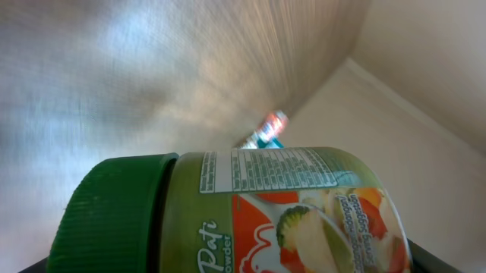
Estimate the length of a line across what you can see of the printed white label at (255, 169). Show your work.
Physical size ≈ 3.9 cm
Opposite edges: (201, 171), (329, 168)
Size in pixels = √((329 − 201)² + (171 − 168)²) = 128 px
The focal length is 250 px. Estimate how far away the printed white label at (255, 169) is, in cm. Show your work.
Distance = focal length × physical size / size in pixels = 250 × 3.9 / 128 = 7.6 cm
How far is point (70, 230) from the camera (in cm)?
6.2
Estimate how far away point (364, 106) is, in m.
0.813
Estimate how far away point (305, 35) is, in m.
0.366
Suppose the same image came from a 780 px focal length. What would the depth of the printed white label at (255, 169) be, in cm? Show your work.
Distance = focal length × physical size / size in pixels = 780 × 3.9 / 128 = 23.8 cm
